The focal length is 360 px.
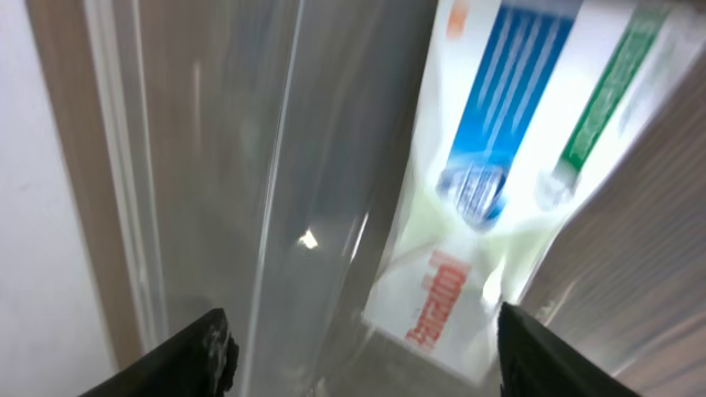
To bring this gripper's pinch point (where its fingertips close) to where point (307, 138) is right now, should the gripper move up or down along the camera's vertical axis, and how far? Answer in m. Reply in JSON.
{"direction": "up", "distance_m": 0.062}

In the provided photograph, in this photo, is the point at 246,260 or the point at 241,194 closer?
the point at 241,194

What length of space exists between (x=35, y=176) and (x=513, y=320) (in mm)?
388

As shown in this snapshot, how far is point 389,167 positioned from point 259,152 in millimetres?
77

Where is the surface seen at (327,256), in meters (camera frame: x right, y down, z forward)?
(-0.012, 0.032, 0.194)

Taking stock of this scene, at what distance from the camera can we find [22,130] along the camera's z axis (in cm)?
28.2

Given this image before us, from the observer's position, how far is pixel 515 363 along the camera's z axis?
8.5cm

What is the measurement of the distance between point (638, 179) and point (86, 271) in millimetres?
504

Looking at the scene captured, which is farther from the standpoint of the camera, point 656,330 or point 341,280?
point 341,280

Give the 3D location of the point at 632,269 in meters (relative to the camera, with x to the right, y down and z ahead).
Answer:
(0.093, 0.024, 0.117)

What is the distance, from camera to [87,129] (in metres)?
0.288

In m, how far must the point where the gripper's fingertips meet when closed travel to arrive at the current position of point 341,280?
0.102

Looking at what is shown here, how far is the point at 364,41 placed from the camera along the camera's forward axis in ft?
0.438

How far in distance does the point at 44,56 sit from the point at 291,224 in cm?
24.3

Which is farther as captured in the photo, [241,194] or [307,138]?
[241,194]

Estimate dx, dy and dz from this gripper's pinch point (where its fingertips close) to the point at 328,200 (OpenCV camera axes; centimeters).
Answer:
(-1.1, -3.3, 8.2)

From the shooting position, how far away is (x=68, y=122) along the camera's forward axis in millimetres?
304

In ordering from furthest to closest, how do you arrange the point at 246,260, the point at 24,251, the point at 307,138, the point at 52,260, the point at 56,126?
the point at 52,260, the point at 24,251, the point at 56,126, the point at 246,260, the point at 307,138

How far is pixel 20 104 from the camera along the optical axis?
0.894 feet

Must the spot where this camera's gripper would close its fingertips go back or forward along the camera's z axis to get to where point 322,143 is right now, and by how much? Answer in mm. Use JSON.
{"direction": "forward", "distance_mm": 70}

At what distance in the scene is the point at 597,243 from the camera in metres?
0.119

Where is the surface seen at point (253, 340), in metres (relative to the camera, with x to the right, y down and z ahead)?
(-0.077, 0.114, 0.284)

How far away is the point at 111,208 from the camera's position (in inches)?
12.95

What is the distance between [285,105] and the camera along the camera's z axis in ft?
0.548

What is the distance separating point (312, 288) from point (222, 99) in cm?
11.8

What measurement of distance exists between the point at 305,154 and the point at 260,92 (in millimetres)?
37

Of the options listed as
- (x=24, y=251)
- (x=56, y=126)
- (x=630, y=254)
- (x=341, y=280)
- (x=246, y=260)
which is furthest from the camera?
(x=24, y=251)
